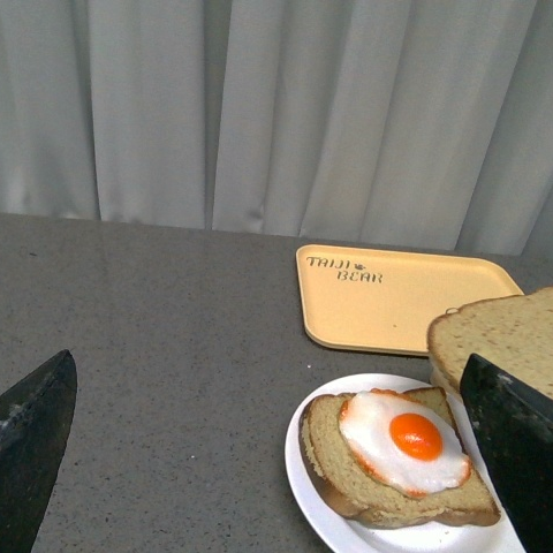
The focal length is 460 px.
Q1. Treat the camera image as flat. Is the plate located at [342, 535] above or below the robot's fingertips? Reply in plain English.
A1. In the camera image, the plate located at [342, 535] is below the robot's fingertips.

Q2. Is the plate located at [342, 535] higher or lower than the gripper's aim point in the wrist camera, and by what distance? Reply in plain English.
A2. Jog 25.1cm down.

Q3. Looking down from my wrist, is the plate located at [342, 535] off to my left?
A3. no

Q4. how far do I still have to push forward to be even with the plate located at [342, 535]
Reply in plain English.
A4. About 11.3cm, forward only.

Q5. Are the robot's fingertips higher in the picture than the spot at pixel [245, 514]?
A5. Yes.

